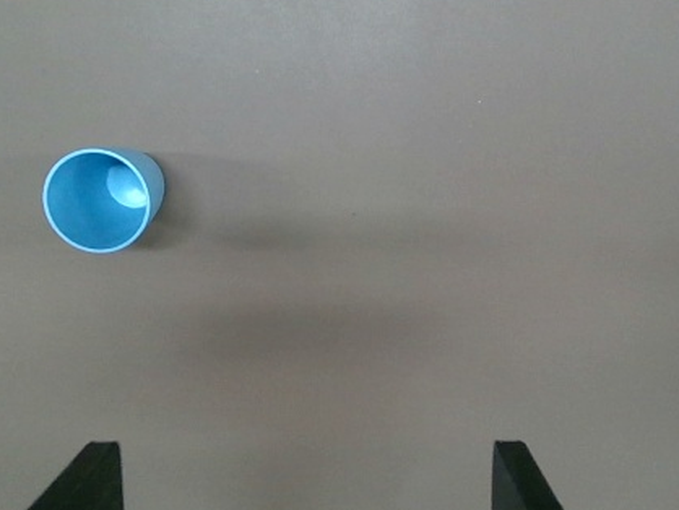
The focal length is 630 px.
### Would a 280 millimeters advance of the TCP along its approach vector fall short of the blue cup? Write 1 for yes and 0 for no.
1

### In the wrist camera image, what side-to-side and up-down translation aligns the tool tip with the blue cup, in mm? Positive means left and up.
[206, 43]

